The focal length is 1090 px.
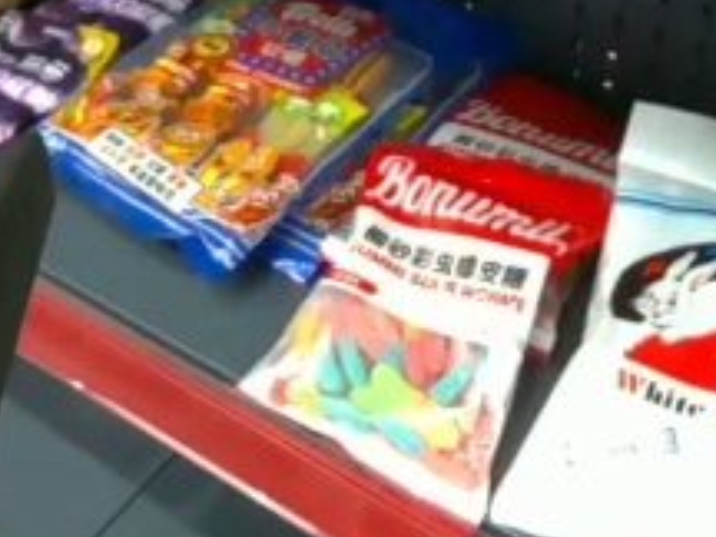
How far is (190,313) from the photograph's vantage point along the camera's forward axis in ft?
1.79

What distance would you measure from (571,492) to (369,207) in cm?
17.2

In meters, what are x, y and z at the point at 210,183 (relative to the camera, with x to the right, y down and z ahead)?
(-0.075, -0.043, 0.565)

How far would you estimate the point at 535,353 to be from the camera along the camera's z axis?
19.65 inches

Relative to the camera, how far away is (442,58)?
64.1cm

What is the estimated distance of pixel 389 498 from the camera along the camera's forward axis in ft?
1.56

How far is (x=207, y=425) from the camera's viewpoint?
525 millimetres

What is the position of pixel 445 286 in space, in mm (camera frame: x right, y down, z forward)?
(42, 9, 507)

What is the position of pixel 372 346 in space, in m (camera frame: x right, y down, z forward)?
(0.008, 0.036, 0.505)

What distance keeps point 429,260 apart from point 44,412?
0.58 metres

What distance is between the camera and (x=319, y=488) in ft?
1.64

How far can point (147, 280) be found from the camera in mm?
560

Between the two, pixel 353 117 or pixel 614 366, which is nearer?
pixel 614 366

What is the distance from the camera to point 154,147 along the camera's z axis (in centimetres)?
58.3

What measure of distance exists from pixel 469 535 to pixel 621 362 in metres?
0.10

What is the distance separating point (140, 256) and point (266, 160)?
8.2 centimetres

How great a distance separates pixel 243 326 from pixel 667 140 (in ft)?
0.74

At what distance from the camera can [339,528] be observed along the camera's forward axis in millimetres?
498

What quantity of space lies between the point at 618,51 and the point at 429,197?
17.7 cm
